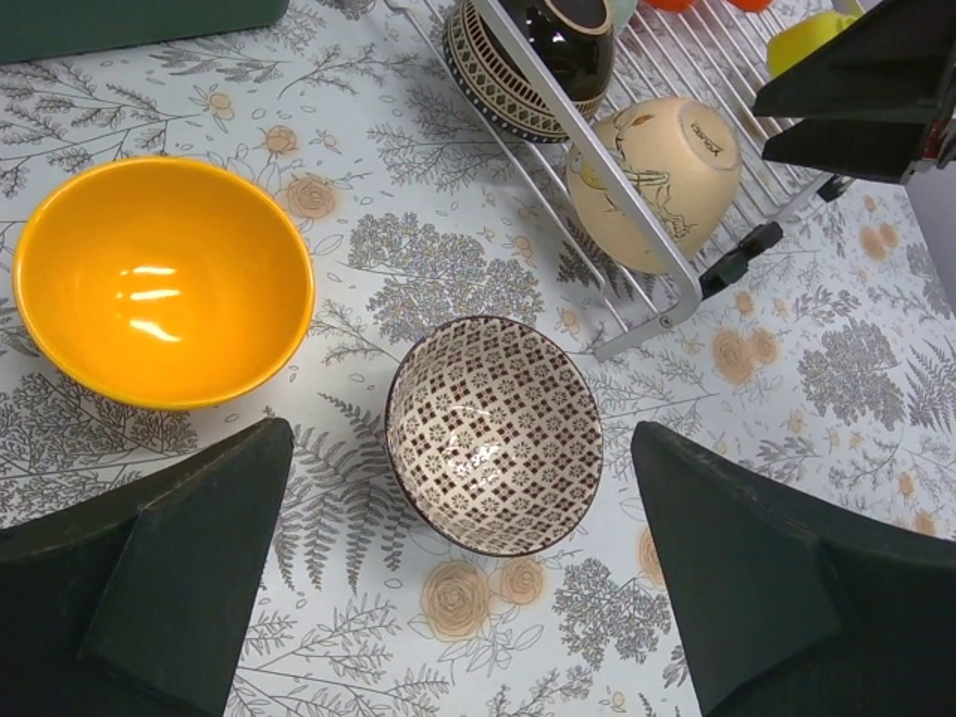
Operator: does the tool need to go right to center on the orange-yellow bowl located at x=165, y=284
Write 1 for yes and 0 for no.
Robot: 0
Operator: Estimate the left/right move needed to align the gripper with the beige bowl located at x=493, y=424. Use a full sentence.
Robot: For the fingers to line up with the beige bowl located at x=493, y=424, the hand should shift 0.6 in to the right.
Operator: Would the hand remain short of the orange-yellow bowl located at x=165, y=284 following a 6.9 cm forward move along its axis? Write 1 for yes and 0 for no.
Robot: 1
